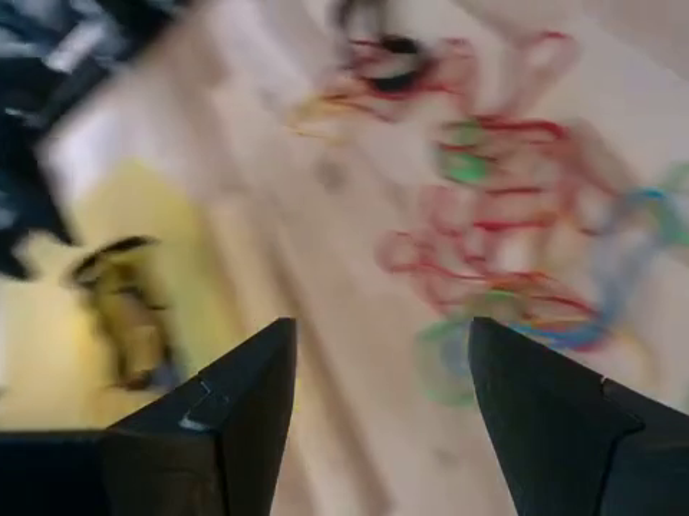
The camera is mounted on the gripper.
<question>If you measured straight from the surface at 490,92 to the surface at 71,283 with a ruler, what would you get in inches? Round it.</question>
<answer>Roughly 16 inches</answer>
<question>Is it the case that the surface at 490,92 is closer to the camera than the surface at 594,211? Reply YES or NO.</question>
<answer>NO</answer>
<question>Estimate the distance between the camera and the surface at 353,470. (Unit: inches) Round it.</question>
<answer>Roughly 10 inches</answer>
<question>Where along the depth axis is the surface at 282,237, counting from the camera in inches? Round it.</question>
<answer>Roughly 14 inches</answer>
<question>Is the surface at 465,244 nearer the camera than the surface at 71,283 is? Reply YES or NO.</question>
<answer>YES</answer>
<question>Estimate the camera's range to the surface at 556,109. (Unit: inches) Round it.</question>
<answer>Roughly 11 inches</answer>
<question>how far the surface at 594,211 from the surface at 556,109
(Unit: inches) Round it.</question>
<answer>Roughly 3 inches</answer>
